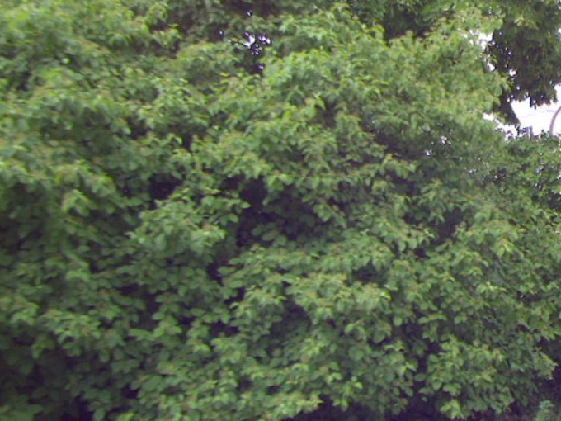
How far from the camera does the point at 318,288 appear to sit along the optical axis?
4.51m

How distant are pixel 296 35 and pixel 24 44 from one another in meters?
1.65

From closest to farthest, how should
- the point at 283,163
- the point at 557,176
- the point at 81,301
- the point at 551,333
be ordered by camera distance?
the point at 81,301 → the point at 283,163 → the point at 551,333 → the point at 557,176

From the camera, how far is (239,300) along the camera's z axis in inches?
178

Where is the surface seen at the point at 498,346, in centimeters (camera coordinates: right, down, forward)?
(152, 91, 554)

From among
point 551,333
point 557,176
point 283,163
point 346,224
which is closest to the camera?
point 283,163

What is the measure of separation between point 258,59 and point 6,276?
1944mm

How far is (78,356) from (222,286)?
843mm

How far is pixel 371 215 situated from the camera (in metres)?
5.14

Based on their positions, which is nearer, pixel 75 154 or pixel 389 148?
pixel 75 154

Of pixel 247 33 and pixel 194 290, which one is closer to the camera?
pixel 194 290

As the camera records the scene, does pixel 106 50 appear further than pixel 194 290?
Yes

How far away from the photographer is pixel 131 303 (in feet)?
15.6

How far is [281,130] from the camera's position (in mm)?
4771

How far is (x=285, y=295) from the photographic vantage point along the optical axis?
4843mm

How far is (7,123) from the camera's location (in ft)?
14.6

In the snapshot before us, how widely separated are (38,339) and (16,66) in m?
1.70

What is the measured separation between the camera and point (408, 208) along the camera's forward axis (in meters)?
5.46

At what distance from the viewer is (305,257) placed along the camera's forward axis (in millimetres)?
4730

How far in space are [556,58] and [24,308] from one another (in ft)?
27.3

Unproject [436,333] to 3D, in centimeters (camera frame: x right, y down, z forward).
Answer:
(95, 72, 487)

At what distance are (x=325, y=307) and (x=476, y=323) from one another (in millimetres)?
2050

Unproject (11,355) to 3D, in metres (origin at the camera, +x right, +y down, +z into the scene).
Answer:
(-1.36, 0.73, 4.53)
